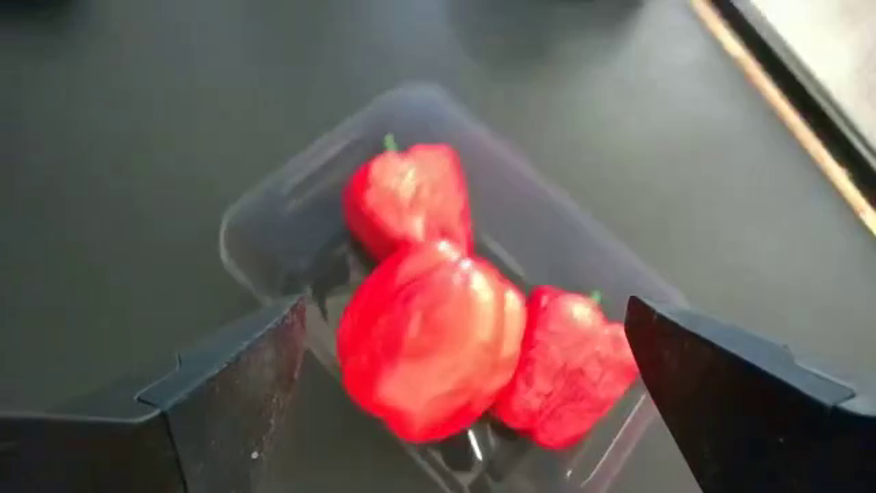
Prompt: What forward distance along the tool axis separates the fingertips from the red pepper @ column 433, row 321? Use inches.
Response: 2 inches

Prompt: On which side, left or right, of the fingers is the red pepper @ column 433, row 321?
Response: Left

